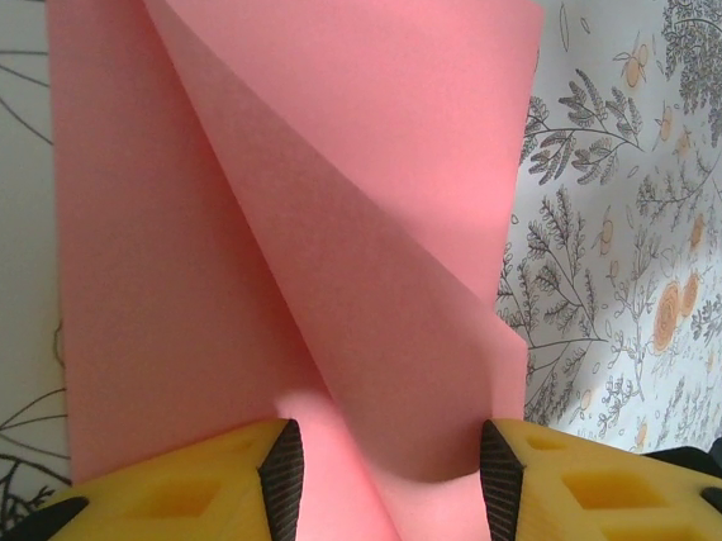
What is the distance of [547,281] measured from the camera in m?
0.16

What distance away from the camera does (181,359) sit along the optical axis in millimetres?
81

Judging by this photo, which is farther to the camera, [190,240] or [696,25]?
[696,25]

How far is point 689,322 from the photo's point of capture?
0.29m

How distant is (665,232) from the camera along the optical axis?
0.23 meters

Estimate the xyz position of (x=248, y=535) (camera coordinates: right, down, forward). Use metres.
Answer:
(-0.014, 0.034, 0.064)

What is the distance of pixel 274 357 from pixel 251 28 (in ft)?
0.18

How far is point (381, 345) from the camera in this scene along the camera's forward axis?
0.314 ft

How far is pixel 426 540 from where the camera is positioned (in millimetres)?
118

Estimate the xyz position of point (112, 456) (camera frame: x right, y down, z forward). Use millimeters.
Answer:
(-38, 28, 77)

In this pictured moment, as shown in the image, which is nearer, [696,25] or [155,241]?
[155,241]

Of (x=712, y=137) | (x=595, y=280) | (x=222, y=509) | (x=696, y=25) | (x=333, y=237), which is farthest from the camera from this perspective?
(x=712, y=137)

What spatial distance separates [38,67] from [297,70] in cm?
3.7

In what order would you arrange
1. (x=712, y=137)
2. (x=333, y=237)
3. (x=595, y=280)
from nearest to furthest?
(x=333, y=237), (x=595, y=280), (x=712, y=137)

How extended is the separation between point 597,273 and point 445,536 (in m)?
0.12

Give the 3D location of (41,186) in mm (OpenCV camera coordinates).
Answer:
(-41, -11, 64)

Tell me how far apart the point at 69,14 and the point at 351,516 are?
10.6cm

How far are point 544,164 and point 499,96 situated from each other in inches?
1.36

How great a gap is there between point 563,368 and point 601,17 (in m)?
0.12

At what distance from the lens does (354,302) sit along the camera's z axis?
9.2 cm

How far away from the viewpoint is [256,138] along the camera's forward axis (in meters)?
0.08

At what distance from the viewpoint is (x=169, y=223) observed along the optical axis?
76 mm

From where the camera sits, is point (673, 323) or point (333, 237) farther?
point (673, 323)
